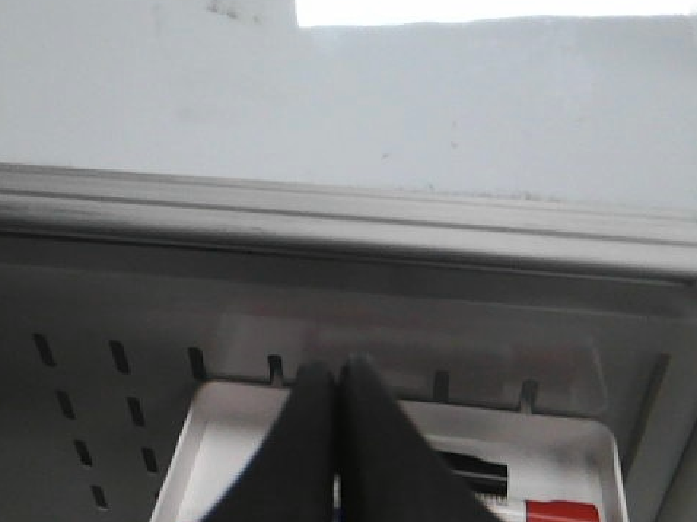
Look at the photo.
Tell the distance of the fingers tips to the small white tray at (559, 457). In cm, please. 25.9 cm
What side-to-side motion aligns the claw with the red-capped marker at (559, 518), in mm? 98 mm right
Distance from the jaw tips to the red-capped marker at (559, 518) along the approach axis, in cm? 15.0 cm
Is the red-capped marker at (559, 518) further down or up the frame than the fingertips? down
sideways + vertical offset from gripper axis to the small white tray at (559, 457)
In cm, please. 10.6 cm right, 15.4 cm down
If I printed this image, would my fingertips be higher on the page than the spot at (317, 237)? no
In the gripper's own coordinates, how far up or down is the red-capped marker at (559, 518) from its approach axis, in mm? 163 mm down
